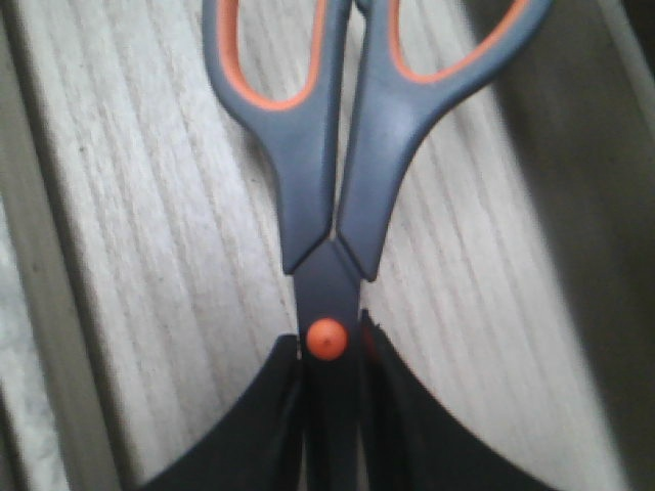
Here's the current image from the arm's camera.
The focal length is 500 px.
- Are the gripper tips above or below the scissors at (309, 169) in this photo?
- In the photo, the gripper tips are below the scissors at (309, 169).
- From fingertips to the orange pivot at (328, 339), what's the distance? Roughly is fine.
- Distance is 2 cm.
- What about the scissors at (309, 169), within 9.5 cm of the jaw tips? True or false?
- true
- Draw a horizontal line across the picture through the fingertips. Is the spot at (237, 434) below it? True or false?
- True.
